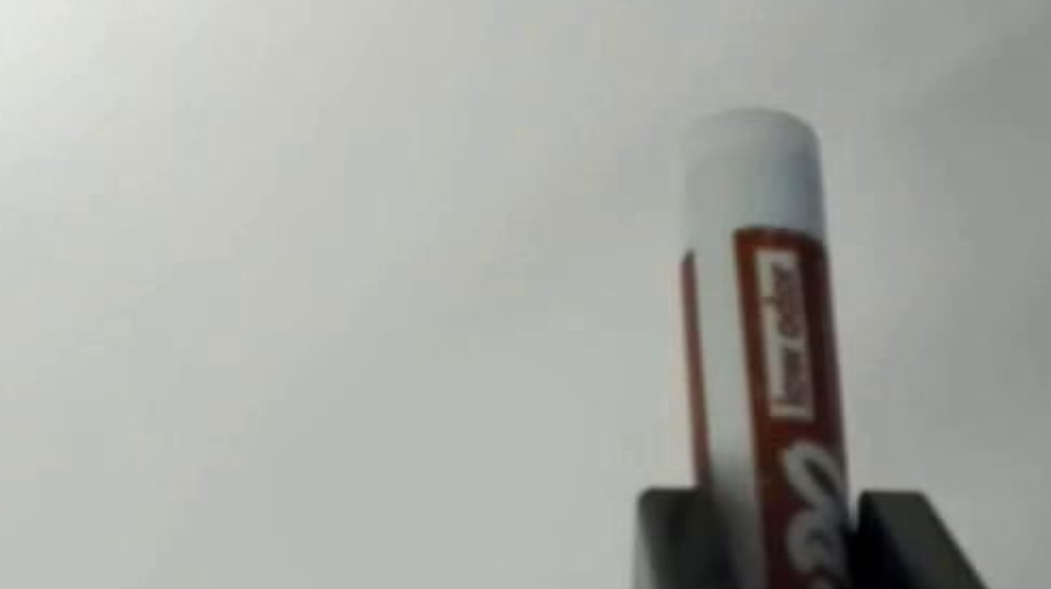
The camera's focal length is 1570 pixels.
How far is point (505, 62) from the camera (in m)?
0.32
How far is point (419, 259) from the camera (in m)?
0.34
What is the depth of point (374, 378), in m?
0.35
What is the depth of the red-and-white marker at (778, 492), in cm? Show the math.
Physical span ≈ 1.4 cm
Endpoints: (713, 498), (847, 487)
Span in the image = √((847 - 713)² + (498 - 487)²) = 134 px
Depth = focal length · physical span / span in the image = 1570 · 1.4 / 134 = 16.4 cm
